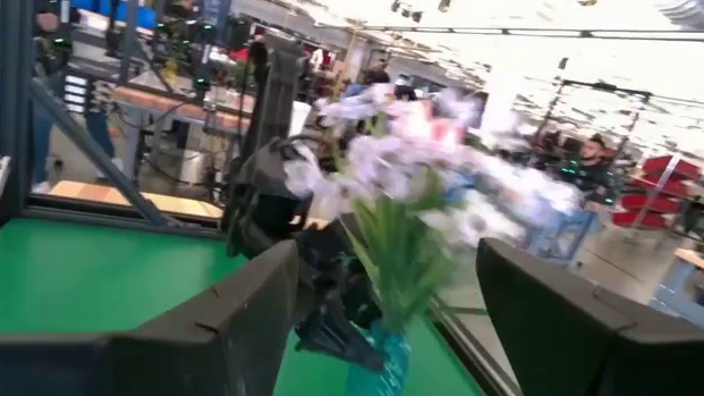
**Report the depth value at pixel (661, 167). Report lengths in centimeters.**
Approximately 392.8 cm.

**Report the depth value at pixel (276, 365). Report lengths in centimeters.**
Approximately 8.6 cm.

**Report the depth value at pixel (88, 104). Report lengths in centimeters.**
Approximately 186.4 cm.

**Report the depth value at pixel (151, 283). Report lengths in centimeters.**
Approximately 57.1 cm.

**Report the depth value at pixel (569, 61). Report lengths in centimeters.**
Approximately 422.3 cm.

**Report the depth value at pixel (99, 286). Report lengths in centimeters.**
Approximately 53.1 cm.

